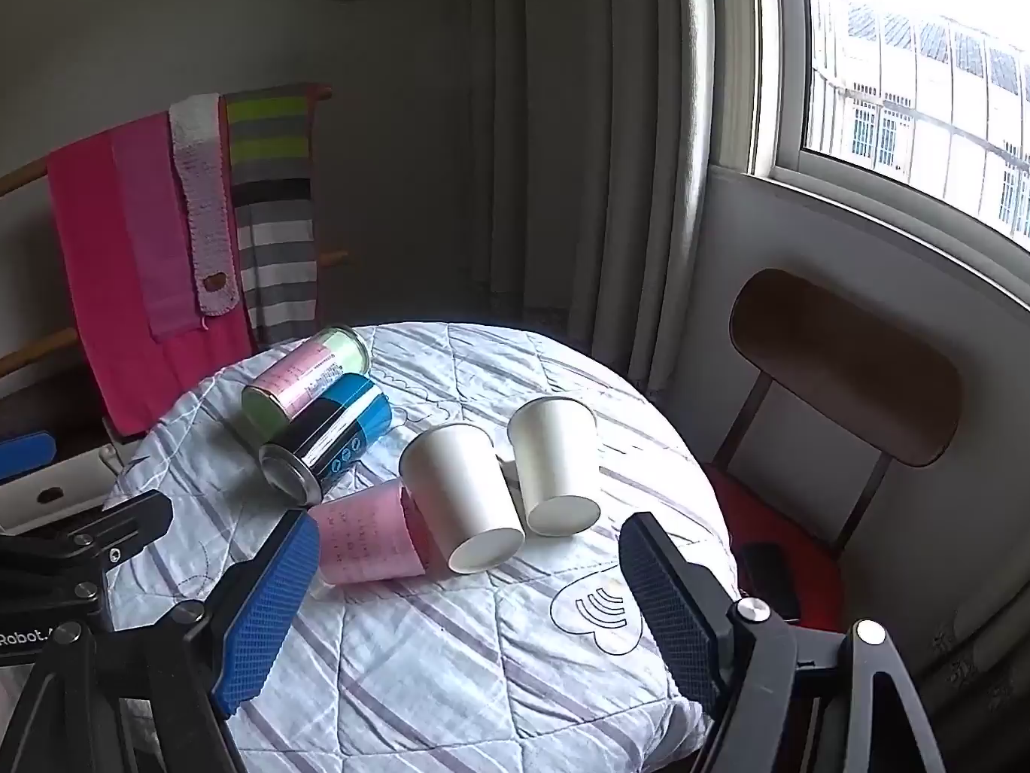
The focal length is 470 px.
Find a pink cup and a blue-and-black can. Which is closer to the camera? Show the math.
Pink cup: pixel (369, 537), depth ≈ 26.5 cm
Blue-and-black can: pixel (329, 435), depth ≈ 34.4 cm
Depths: 26.5 < 34.4
Answer: pink cup
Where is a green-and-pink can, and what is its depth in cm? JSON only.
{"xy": [306, 381], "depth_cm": 40.5}
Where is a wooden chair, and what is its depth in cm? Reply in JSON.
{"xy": [844, 363], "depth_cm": 53.2}
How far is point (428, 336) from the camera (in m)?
0.577
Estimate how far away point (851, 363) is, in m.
0.523
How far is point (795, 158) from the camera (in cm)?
65.5
